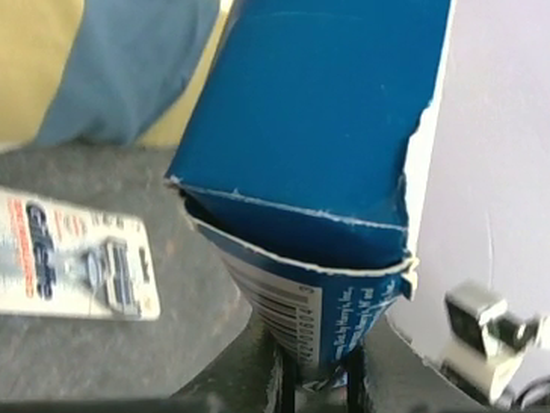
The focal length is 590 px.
Which is the more distant of point <396, 153> and point <532, 197>? point <532, 197>
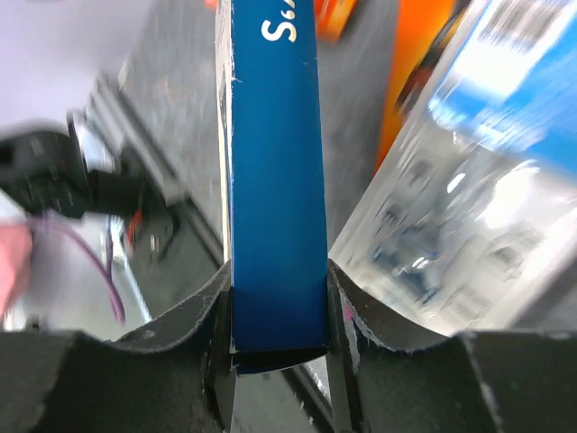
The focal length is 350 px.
Which is the more distant of point <53, 303> and point <280, 274>? point <53, 303>
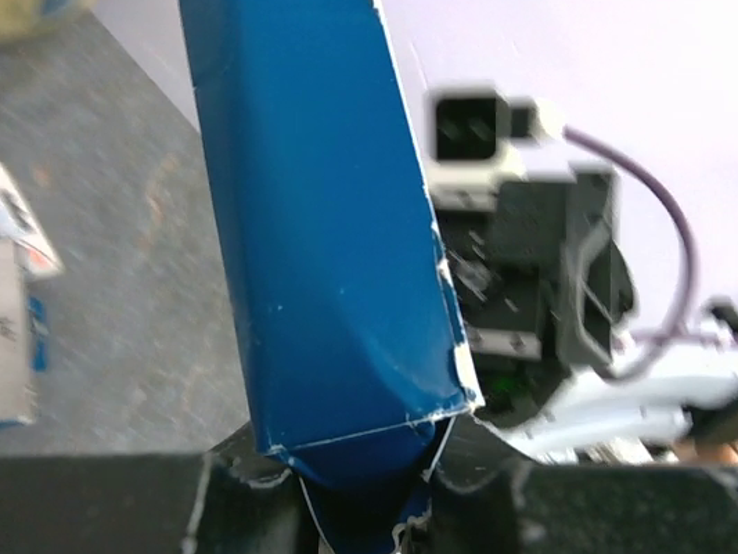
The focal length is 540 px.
Which is the more distant of point <327, 147> and point <154, 9>? point <154, 9>
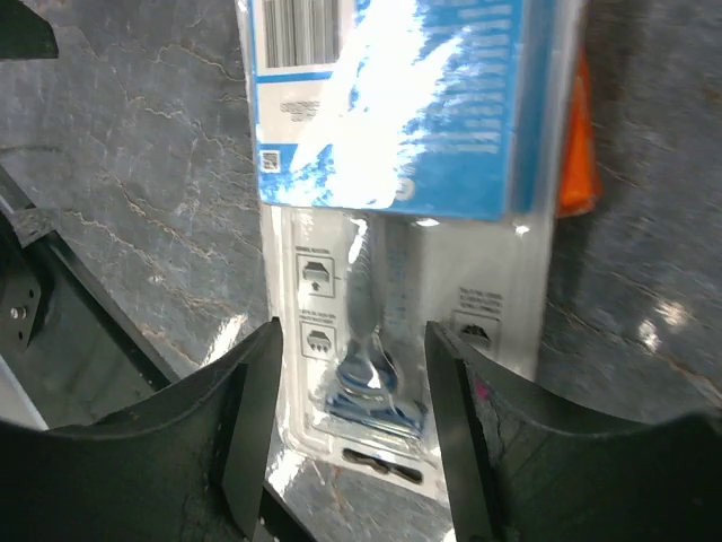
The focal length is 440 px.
Which is the more distant of point <52, 286> and point <319, 505>? point <52, 286>
